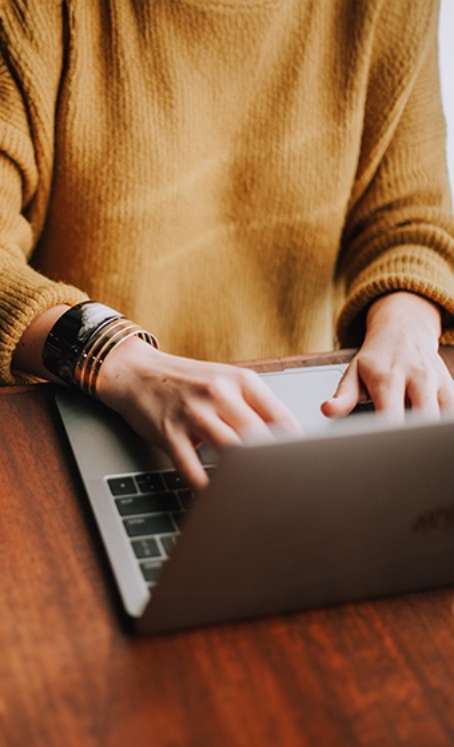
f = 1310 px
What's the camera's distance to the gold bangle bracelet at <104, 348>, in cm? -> 90
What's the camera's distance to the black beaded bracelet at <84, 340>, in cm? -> 91
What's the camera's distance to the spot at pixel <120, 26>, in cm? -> 108
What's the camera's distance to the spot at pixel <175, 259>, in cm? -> 122
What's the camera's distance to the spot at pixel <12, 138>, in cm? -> 104
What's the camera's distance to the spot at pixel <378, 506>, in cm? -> 69
